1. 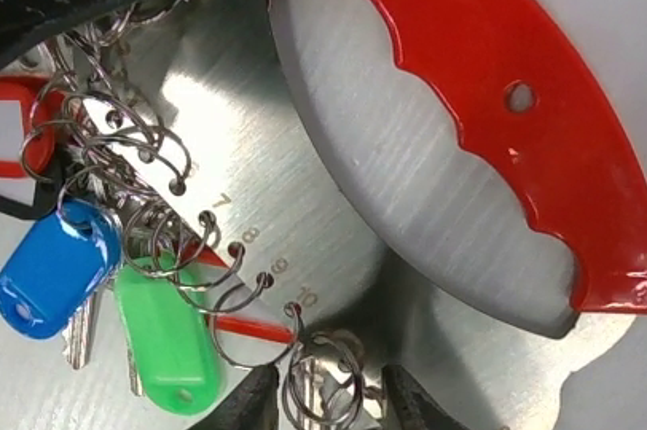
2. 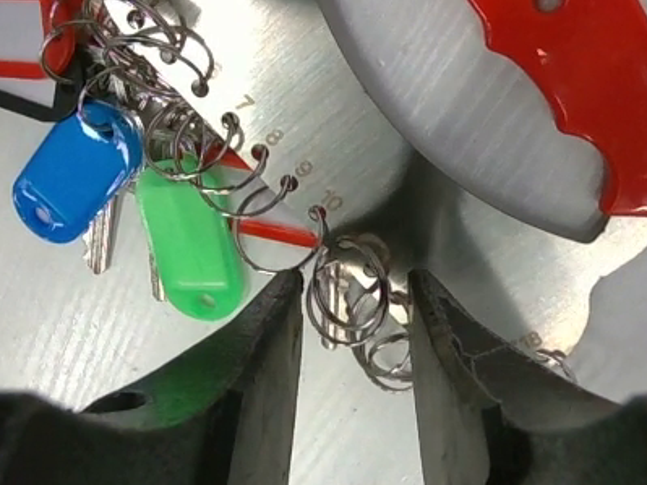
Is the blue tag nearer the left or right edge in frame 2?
Left.
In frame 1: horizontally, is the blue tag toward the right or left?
Left.
